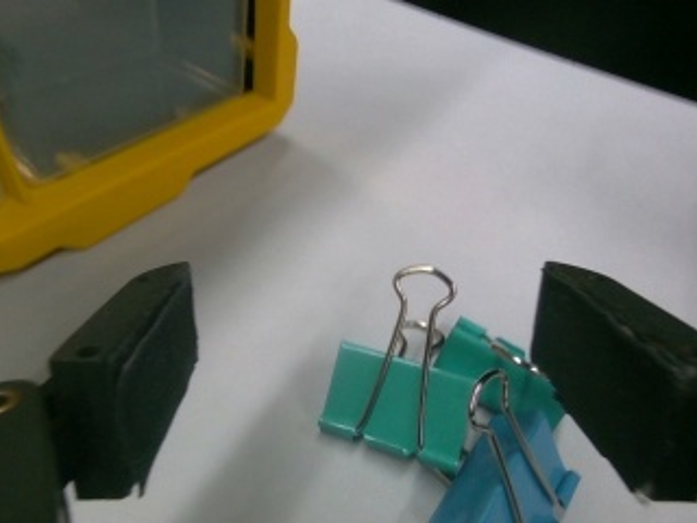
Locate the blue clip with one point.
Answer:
[521,471]

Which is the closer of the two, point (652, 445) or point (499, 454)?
point (652, 445)

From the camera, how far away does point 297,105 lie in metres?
0.28

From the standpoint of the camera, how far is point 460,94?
1.061 feet

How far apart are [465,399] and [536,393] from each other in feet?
0.09

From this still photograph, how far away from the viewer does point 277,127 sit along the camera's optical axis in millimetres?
261

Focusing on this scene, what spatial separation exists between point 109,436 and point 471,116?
288mm

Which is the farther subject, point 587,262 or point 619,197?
point 619,197

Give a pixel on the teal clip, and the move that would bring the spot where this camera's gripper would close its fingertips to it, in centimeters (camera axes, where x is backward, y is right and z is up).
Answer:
[404, 402], offset (-2.6, 1.4, -3.4)

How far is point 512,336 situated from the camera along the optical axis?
0.604 ft

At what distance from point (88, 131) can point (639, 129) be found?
328 millimetres

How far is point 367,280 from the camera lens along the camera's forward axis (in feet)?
0.63

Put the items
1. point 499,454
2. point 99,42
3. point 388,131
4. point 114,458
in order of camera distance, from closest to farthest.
point 114,458, point 499,454, point 99,42, point 388,131

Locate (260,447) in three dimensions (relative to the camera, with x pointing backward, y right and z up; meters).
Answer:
(-0.138, -0.026, -0.055)

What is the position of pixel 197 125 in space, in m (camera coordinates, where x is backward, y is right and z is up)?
(-0.206, -0.068, 0.061)

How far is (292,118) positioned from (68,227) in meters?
0.14

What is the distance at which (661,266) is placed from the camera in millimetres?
227

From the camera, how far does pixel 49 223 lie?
0.16 metres

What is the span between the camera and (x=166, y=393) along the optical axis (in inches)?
3.05
